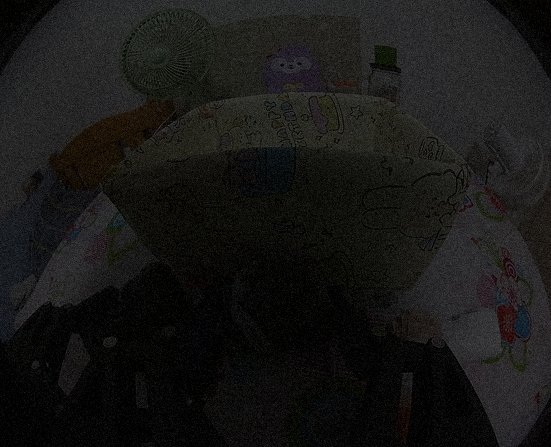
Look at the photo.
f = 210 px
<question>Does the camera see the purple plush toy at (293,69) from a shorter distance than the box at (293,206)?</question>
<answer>no</answer>
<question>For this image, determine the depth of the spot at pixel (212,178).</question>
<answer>81 mm</answer>
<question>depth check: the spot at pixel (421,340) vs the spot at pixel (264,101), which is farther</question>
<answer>the spot at pixel (264,101)</answer>
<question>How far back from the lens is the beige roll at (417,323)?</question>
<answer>98 mm</answer>
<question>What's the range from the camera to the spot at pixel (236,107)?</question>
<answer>189 mm</answer>
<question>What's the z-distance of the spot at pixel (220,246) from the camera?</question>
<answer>115 mm</answer>
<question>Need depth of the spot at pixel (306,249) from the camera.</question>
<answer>108 mm</answer>
